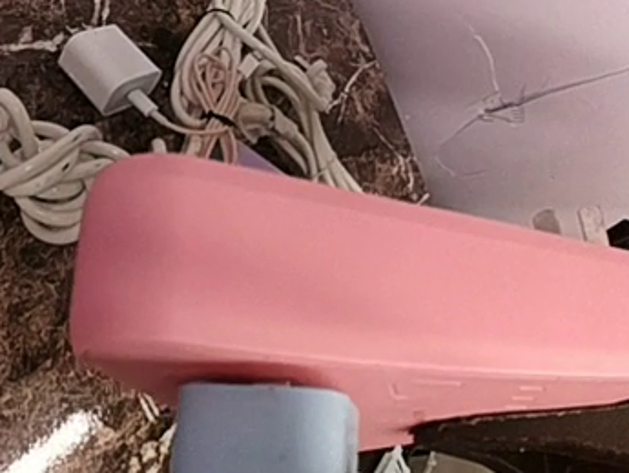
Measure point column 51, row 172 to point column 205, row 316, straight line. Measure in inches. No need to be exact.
8 in
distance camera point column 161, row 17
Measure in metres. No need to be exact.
0.41 m
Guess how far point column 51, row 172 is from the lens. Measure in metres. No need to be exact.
0.26 m
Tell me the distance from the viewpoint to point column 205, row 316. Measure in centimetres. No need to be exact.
8 cm
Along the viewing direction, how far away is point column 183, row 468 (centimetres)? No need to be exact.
8 cm
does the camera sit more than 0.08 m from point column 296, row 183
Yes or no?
yes
